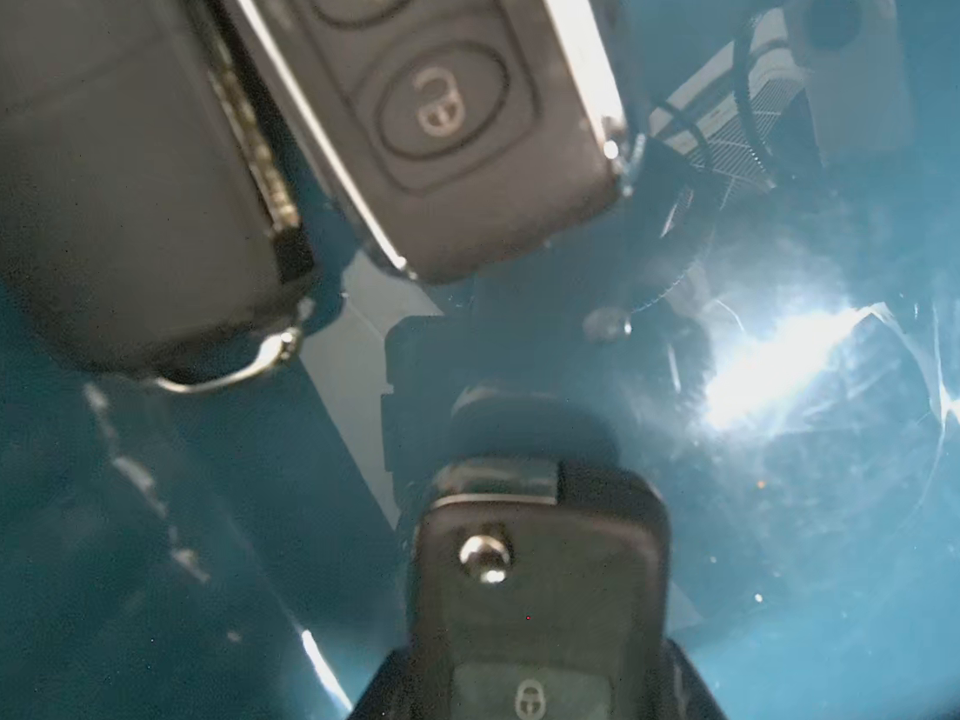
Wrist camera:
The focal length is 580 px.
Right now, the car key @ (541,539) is 3.5 cm from the gripper tips.
